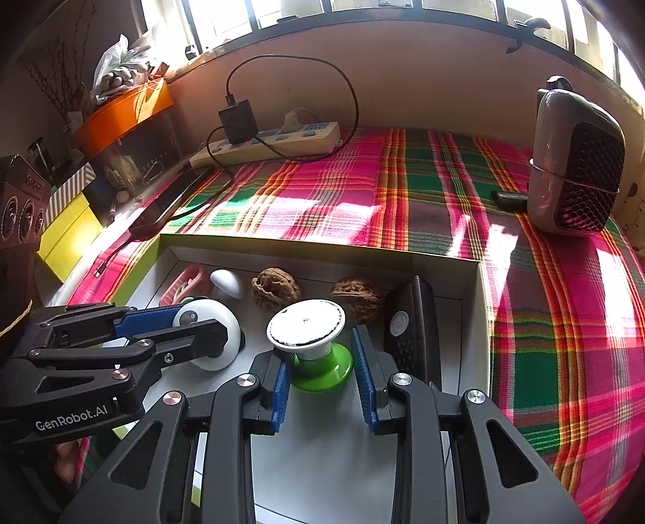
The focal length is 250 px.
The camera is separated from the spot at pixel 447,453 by 83 mm.
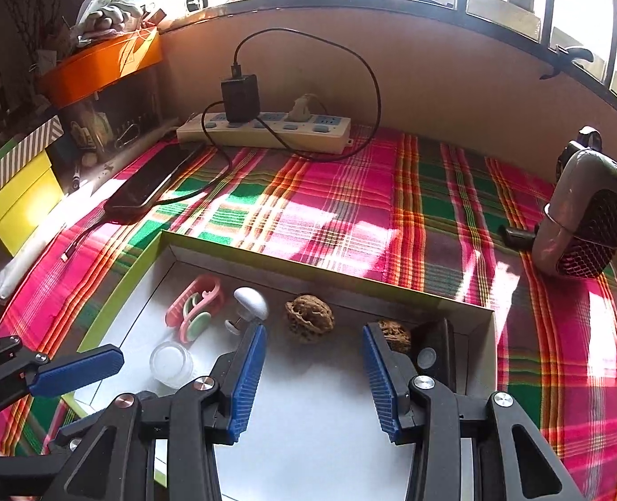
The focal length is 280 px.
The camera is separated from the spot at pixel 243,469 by 113 mm.
